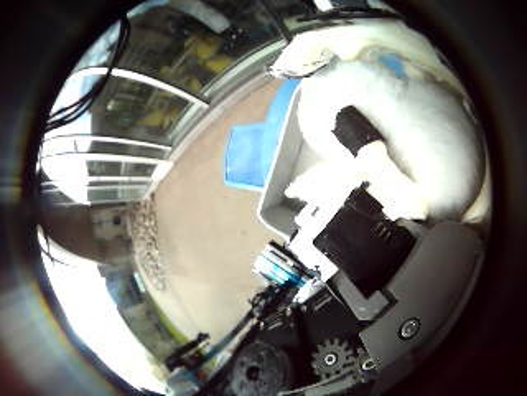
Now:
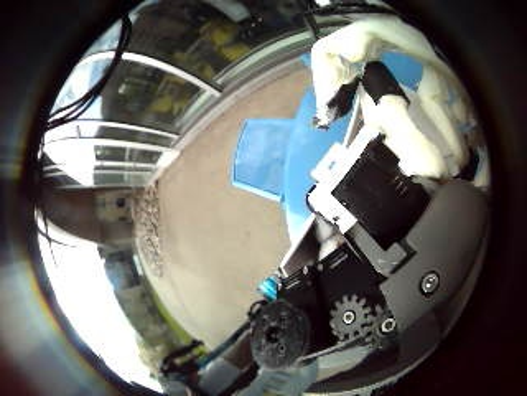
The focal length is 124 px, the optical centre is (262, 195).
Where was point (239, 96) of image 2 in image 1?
[226, 106]
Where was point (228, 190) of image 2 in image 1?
[222, 194]
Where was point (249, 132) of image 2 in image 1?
[236, 138]
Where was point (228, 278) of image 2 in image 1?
[229, 280]
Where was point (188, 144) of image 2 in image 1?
[181, 155]
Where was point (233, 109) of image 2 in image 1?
[221, 119]
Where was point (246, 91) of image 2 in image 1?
[232, 101]
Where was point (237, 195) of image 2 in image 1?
[231, 197]
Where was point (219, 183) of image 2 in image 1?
[214, 189]
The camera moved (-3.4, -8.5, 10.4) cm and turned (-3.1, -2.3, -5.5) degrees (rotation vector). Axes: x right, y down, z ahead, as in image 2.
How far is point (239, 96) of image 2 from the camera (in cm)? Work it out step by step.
Same point in image 1: (226, 106)
Lens distortion: too large to triangulate
Depth ≈ 126.6 cm
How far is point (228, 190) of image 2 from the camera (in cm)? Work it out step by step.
Same point in image 1: (222, 194)
Lens distortion: small
Without the rotation = (222, 194) rotated by (3.1, 2.3, 5.5) degrees = (228, 184)
Shift in y = 184 − 190 = -6 px, too small to triangulate
Depth ≈ 149.3 cm
